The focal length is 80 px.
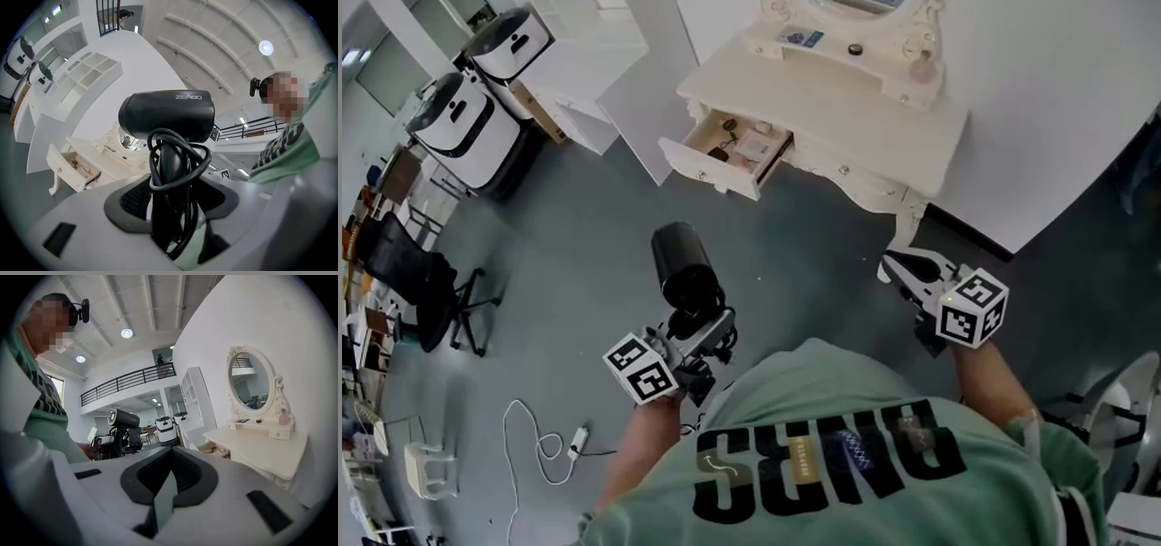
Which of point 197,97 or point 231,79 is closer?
point 197,97

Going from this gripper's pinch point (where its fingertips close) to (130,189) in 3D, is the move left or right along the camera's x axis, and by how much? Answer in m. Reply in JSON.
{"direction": "left", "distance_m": 0.047}

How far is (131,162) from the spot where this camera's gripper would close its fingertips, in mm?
977

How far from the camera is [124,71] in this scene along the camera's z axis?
1093mm

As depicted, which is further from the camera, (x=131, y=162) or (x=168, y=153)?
(x=131, y=162)

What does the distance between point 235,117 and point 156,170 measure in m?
6.05

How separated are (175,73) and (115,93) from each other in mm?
1211

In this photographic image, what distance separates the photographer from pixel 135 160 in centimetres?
94.4

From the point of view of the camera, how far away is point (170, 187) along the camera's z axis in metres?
0.08

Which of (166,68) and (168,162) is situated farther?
(166,68)

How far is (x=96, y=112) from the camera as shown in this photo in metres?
0.89

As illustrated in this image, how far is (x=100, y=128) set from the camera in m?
0.88

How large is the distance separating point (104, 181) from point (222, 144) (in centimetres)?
363.0

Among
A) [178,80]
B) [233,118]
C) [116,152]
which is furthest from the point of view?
[233,118]

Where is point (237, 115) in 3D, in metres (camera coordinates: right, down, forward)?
(4.265, -1.237, 4.095)

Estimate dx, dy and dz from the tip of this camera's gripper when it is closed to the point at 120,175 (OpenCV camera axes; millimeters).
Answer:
(-469, 323, 521)

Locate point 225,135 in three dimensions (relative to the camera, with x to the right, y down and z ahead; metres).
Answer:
(2.566, 0.002, 3.238)

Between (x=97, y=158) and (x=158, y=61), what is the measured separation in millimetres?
2036

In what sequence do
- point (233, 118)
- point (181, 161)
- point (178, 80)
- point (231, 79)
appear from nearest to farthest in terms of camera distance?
point (181, 161)
point (178, 80)
point (231, 79)
point (233, 118)

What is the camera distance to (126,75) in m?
1.10

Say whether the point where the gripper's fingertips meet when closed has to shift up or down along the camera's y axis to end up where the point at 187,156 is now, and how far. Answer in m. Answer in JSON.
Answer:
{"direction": "up", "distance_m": 0.027}

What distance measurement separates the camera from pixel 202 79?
4048 millimetres

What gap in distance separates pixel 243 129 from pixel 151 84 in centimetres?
334.2

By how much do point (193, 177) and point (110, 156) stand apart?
1043mm

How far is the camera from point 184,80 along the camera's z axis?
15.045ft

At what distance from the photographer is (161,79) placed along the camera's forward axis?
1287 millimetres

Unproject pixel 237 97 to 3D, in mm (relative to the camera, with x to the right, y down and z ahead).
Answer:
(3689, -2027, 3365)
